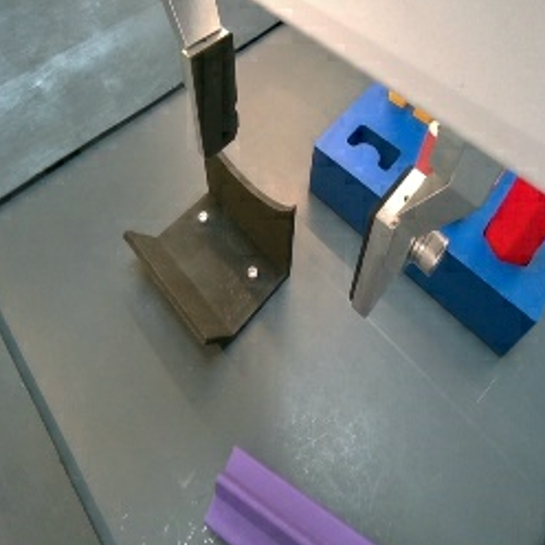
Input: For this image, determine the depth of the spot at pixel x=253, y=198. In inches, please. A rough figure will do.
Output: Approximately 12 in.
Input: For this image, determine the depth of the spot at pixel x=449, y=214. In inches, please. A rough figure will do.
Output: Approximately 4 in.
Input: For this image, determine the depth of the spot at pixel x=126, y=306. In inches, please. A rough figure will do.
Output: Approximately 13 in.
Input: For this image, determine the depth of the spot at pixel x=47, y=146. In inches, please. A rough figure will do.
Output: Approximately 15 in.
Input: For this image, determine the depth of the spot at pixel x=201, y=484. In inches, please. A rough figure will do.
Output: Approximately 10 in.
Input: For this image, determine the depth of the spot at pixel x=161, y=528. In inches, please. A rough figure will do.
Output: Approximately 10 in.
